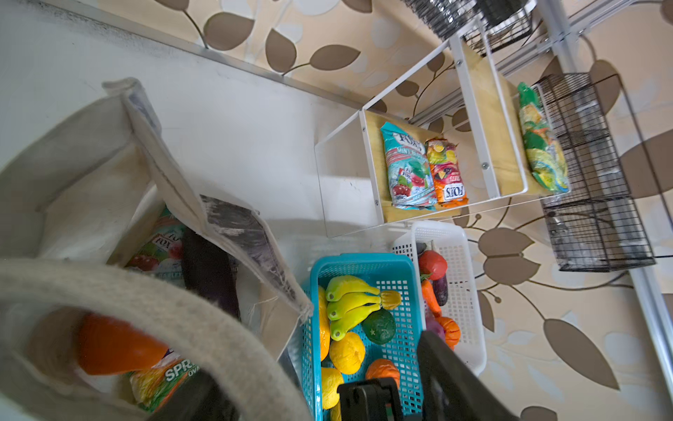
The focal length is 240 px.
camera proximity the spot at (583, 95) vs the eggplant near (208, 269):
eggplant near (208, 269)
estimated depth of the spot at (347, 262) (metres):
0.413
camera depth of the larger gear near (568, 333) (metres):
no larger gear in this image
